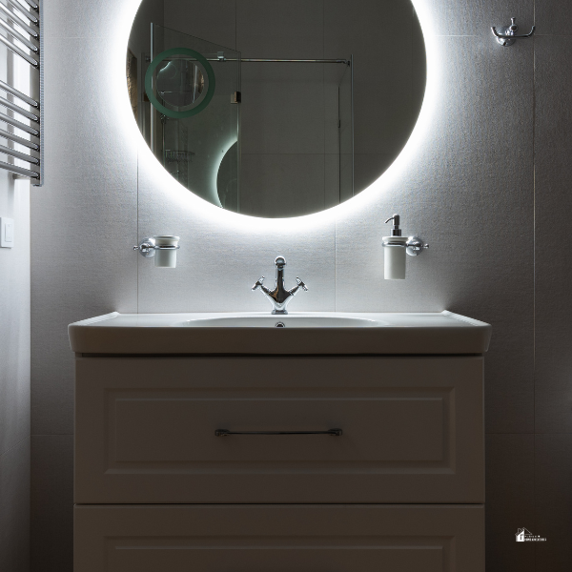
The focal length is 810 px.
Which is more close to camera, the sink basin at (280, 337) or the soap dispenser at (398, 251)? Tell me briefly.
The sink basin is closest.
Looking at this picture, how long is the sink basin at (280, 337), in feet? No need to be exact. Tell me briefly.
Around 3 ft long.
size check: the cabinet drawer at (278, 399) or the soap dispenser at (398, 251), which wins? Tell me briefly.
That would be the cabinet drawer.
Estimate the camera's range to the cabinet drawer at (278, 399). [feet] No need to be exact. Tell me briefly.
I'd estimate 6 ft.
